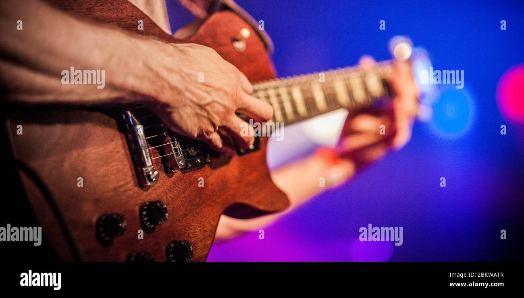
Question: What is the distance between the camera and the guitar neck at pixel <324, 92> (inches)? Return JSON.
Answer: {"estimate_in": 26.2}

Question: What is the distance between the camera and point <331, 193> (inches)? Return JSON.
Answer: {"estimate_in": 29.5}

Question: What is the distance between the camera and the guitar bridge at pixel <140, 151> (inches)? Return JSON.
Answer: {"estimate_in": 17.4}

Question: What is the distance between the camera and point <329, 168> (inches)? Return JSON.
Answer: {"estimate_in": 30.8}

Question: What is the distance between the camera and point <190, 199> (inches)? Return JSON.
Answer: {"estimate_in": 19.5}

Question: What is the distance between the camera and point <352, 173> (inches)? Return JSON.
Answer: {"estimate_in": 30.8}

